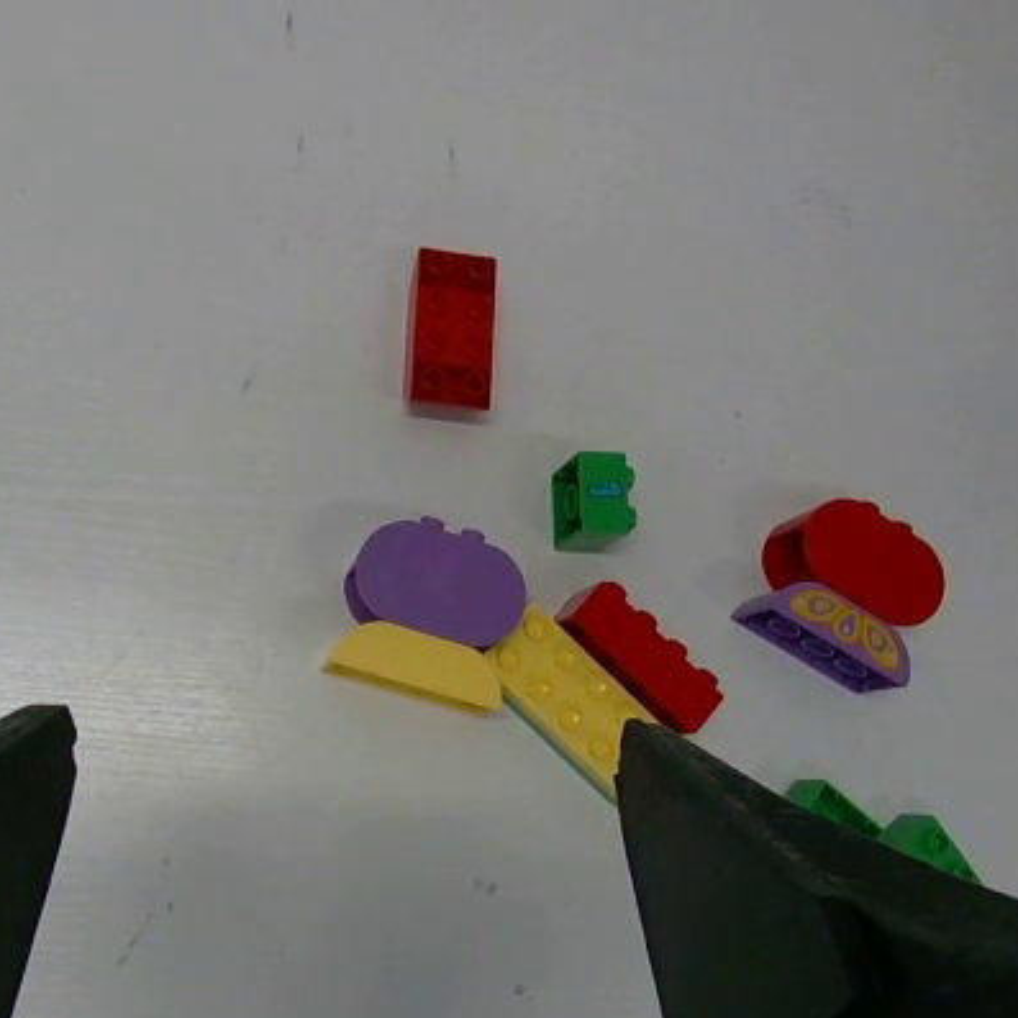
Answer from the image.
### Would moving the gripper rightward in the image take it from the purple brick at (803,616) toward the yellow lego at (552,680)?
no

### A curtain drawn across the picture starting from the right side would cover which first, the purple brick at (803,616) or the small green brick at (593,514)?
the purple brick

### If a sideways scanning beam hits the small green brick at (593,514) after the purple round lego at (439,583), is it travelling toward the right or left?
right

